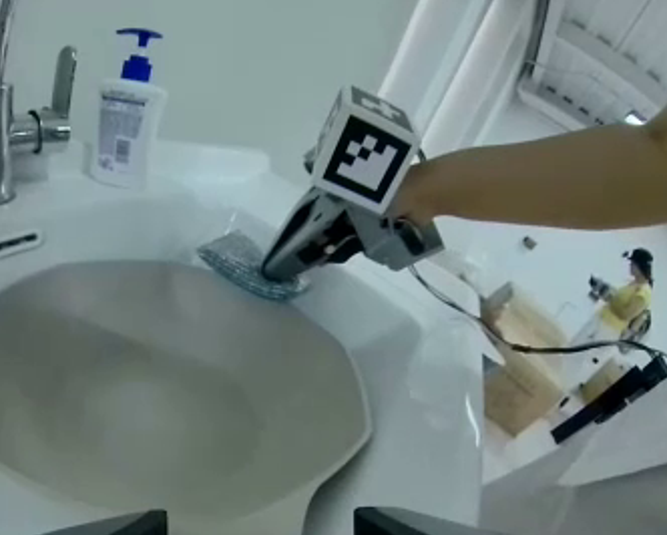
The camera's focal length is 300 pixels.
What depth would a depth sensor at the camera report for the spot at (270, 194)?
about 21.8 inches

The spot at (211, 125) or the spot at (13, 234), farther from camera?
the spot at (211, 125)

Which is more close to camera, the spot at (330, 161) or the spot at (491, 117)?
the spot at (330, 161)

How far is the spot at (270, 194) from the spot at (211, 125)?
about 9.1 inches

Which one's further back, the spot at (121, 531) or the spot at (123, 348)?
the spot at (123, 348)

